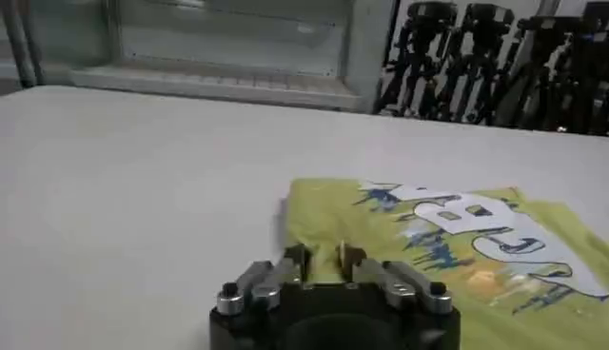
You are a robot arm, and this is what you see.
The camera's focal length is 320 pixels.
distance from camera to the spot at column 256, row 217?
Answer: Around 10.8 inches.
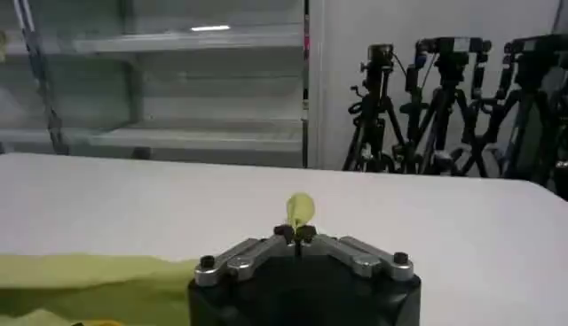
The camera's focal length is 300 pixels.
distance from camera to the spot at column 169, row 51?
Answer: Around 55.8 inches.
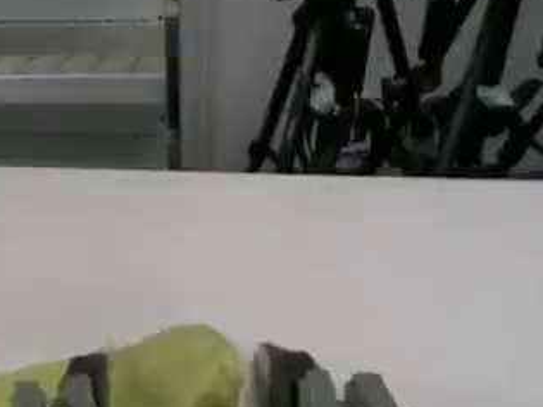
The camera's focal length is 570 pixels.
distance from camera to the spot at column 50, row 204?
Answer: Around 13.1 inches.
